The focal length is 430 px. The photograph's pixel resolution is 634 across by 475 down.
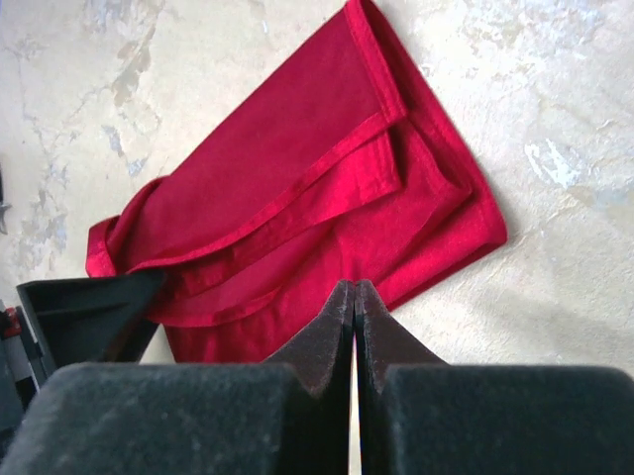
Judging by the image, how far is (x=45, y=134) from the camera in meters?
0.45

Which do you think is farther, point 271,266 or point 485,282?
point 271,266

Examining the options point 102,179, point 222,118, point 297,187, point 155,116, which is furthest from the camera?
point 102,179

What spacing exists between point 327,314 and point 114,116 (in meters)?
0.34

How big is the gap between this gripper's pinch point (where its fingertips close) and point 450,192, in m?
0.07

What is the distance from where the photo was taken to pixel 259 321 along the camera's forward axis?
0.883ft

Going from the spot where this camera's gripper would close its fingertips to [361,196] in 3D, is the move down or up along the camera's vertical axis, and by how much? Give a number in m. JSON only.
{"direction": "up", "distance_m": 0.038}

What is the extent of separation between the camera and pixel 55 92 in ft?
1.44

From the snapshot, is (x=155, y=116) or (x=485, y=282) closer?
(x=485, y=282)

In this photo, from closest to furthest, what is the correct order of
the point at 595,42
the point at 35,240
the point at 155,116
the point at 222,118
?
the point at 595,42, the point at 222,118, the point at 155,116, the point at 35,240

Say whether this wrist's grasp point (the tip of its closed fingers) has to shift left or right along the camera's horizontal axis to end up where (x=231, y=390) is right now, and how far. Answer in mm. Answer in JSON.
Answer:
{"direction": "left", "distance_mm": 20}

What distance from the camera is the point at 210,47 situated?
30.2 cm

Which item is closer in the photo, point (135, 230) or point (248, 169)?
point (248, 169)

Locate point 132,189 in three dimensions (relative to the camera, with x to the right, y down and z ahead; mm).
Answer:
(-147, -38, 360)

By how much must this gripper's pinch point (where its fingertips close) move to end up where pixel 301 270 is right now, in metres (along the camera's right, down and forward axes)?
(-0.021, 0.001, 0.095)

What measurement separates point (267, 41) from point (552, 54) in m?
0.17

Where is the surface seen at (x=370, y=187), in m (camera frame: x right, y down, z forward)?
(0.026, -0.024, 0.207)

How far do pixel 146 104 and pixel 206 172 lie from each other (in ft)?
0.38

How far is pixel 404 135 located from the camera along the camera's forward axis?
202 millimetres

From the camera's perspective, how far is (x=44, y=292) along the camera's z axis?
10.16 inches

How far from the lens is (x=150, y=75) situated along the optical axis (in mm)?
345

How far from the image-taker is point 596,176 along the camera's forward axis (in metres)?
0.16

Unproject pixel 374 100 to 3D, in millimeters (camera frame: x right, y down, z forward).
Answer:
(28, -66, 207)

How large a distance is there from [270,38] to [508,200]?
177 millimetres

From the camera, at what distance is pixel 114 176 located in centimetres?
37.6

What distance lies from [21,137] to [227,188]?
1.156 feet

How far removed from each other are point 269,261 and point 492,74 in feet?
0.49
